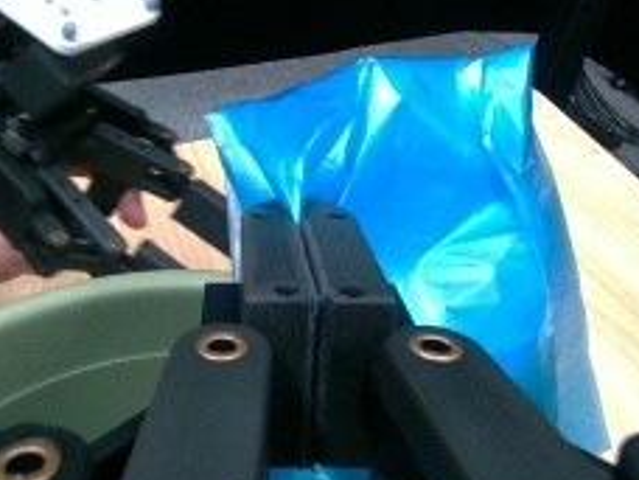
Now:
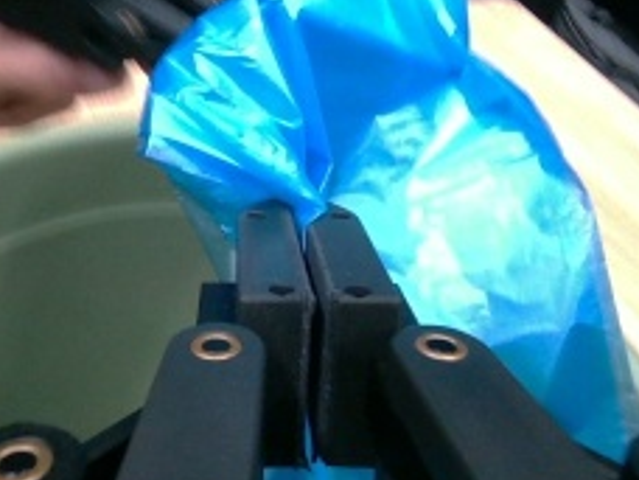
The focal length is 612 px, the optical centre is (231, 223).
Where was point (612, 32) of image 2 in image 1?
[633, 100]
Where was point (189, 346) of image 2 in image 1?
on the gripper
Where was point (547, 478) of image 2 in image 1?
on the gripper
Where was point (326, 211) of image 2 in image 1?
hidden
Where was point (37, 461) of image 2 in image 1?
on the gripper
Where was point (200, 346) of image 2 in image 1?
on the gripper
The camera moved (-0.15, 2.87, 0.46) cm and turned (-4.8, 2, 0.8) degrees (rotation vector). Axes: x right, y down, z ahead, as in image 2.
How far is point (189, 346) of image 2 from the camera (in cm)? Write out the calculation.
Same point in image 1: it moves with the camera, so can't triangulate
Depth by eye ≈ 7.2 cm
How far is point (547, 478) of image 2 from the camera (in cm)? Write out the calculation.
Same point in image 1: it moves with the camera, so can't triangulate
Depth by eye ≈ 5.1 cm
